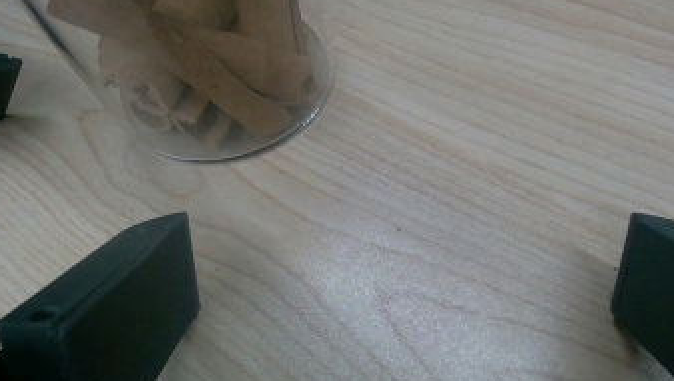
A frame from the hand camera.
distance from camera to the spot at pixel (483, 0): 15.7 centimetres
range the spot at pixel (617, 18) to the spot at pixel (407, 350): 13.8 centimetres
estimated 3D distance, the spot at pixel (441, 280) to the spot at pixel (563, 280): 3.1 centimetres
